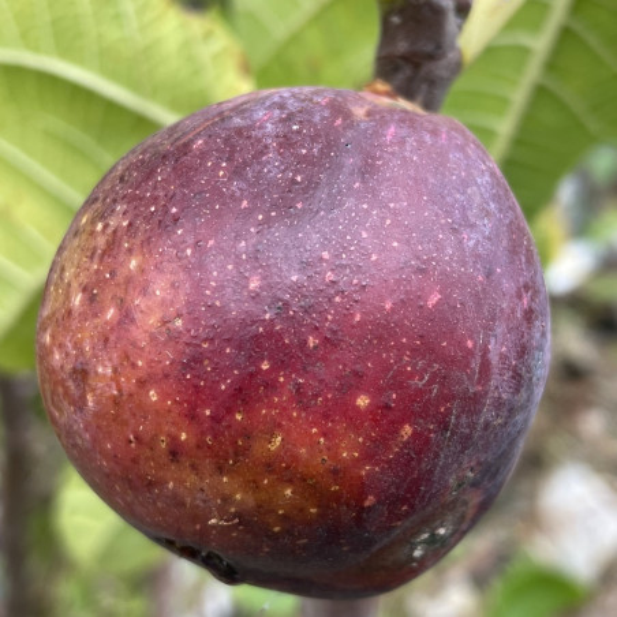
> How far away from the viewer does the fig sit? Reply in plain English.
About 12.3 centimetres.
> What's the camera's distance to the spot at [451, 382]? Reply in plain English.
It's 12.7 centimetres away.
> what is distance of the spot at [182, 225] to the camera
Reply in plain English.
12.8 centimetres from the camera.
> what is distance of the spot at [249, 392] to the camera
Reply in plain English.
12.3 centimetres from the camera.
